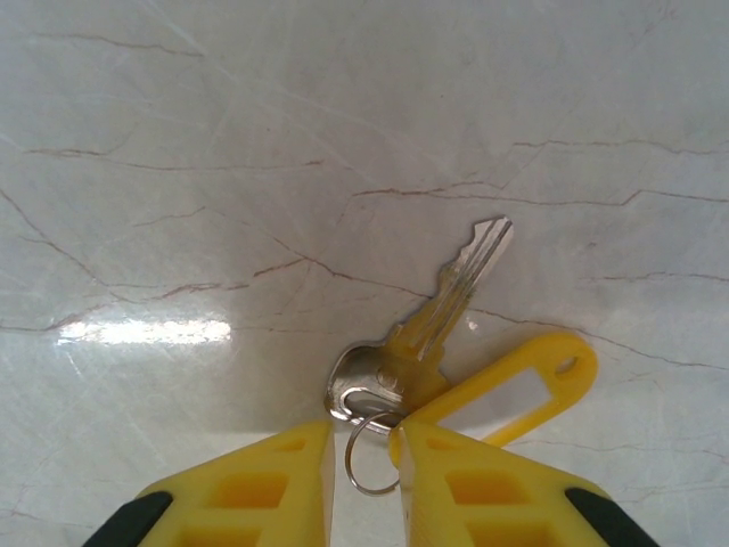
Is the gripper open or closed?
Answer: Slightly open, almost closed.
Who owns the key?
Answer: The photo can't tell us who owns the key.
The yellow tag at (518,388) is how far from the camera?
Answer: Approximately 9.7 centimeters.
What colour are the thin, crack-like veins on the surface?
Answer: The veins are reddish brown.
